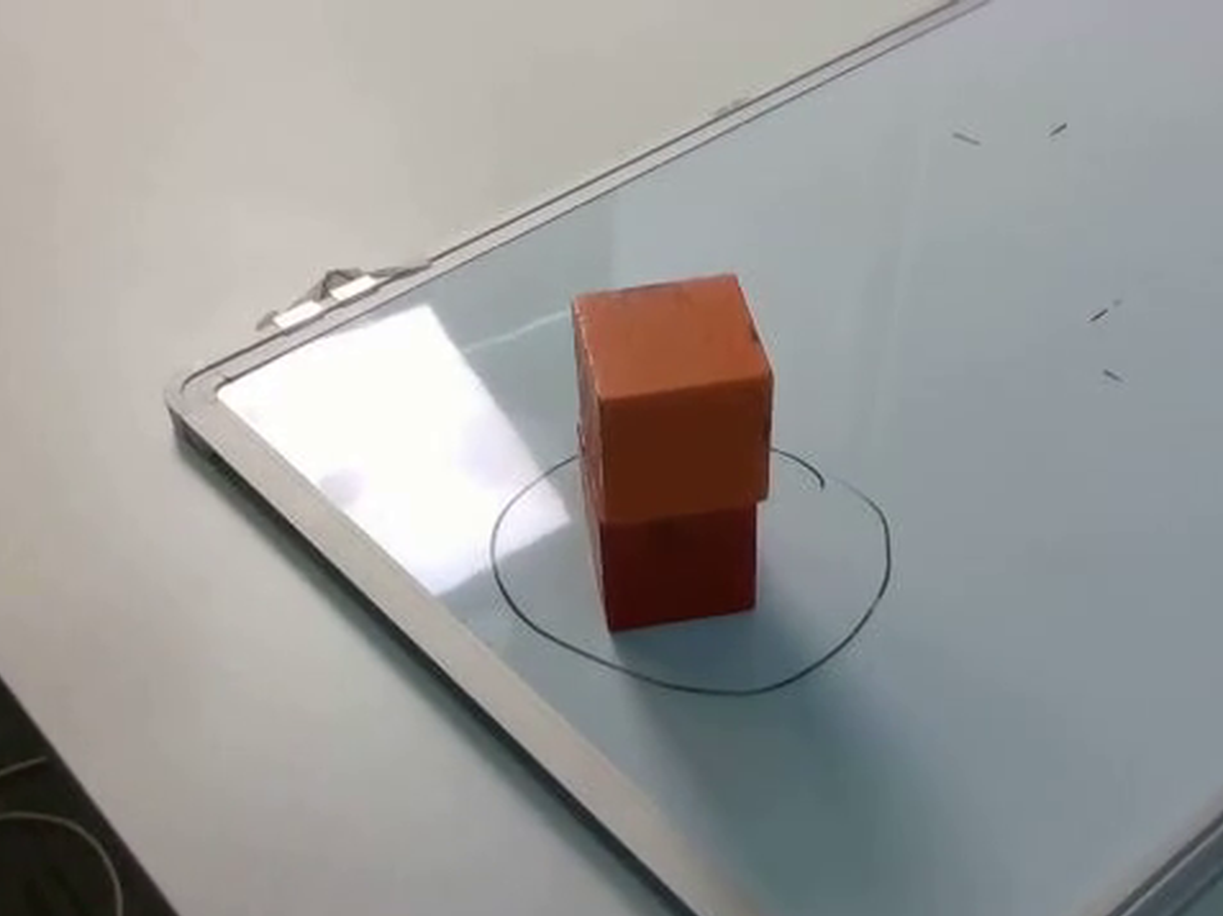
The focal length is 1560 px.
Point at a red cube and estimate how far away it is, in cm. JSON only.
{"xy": [673, 555], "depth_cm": 49.2}
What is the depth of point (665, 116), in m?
0.743
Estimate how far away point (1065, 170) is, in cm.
68.6
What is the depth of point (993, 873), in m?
0.454
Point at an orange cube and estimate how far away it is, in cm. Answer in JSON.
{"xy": [673, 386], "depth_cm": 43.9}
